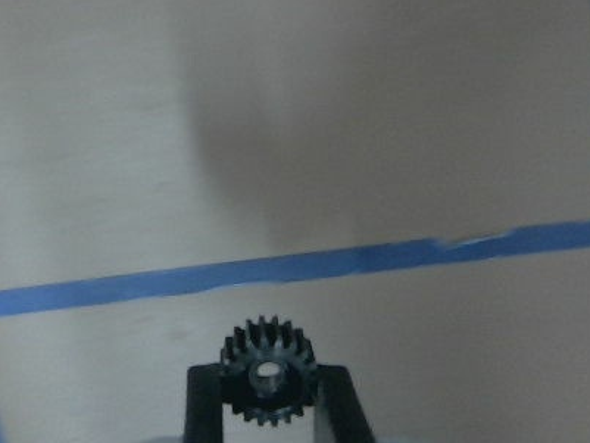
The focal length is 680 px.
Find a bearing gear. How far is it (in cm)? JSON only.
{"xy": [267, 359], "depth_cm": 15.5}
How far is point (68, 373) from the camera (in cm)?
25.1
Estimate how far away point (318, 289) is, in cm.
23.6
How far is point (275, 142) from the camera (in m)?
0.226
